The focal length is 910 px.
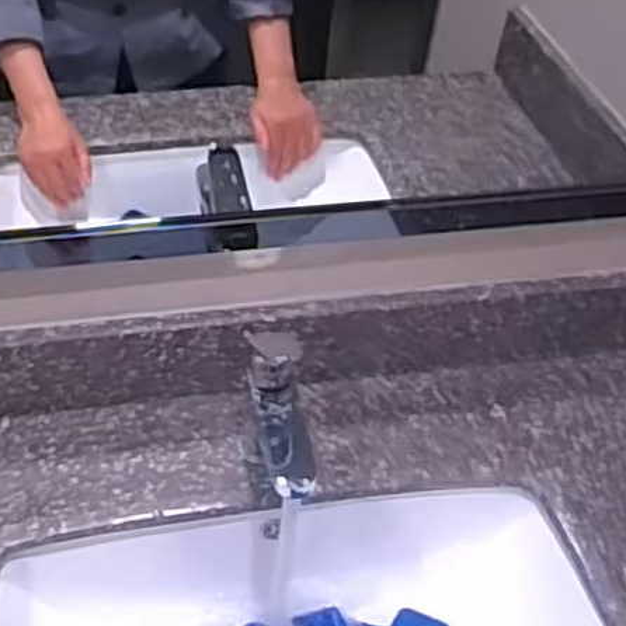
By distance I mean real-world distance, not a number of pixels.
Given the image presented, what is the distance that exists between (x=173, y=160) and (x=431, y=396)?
1.770 ft

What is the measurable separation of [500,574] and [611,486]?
136 millimetres

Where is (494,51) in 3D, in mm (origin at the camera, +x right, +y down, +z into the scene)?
(280, -405, 1504)

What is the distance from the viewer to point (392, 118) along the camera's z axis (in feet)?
4.43

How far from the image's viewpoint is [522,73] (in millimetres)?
1392

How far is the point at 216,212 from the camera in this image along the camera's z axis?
0.93 meters

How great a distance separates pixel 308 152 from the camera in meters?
1.33

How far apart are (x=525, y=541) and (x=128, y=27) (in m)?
0.91

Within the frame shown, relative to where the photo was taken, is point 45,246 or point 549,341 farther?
point 45,246

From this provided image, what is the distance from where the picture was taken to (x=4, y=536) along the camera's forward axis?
2.557ft

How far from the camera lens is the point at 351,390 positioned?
0.95 metres

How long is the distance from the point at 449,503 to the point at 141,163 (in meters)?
0.66

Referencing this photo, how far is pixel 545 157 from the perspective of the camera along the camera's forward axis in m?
1.31

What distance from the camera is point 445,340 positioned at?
94.6 cm

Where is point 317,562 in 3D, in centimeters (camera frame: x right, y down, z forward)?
(0.5, 25.4, 91.2)

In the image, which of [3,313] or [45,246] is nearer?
[3,313]

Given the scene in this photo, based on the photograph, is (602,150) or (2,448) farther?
(602,150)

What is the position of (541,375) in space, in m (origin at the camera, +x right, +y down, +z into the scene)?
(0.241, 0.068, 0.996)

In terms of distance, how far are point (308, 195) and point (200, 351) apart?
51.7 centimetres

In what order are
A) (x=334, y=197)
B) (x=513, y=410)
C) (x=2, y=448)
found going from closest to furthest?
(x=2, y=448), (x=513, y=410), (x=334, y=197)

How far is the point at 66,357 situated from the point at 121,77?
25.65 inches

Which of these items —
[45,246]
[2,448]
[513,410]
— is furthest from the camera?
[45,246]
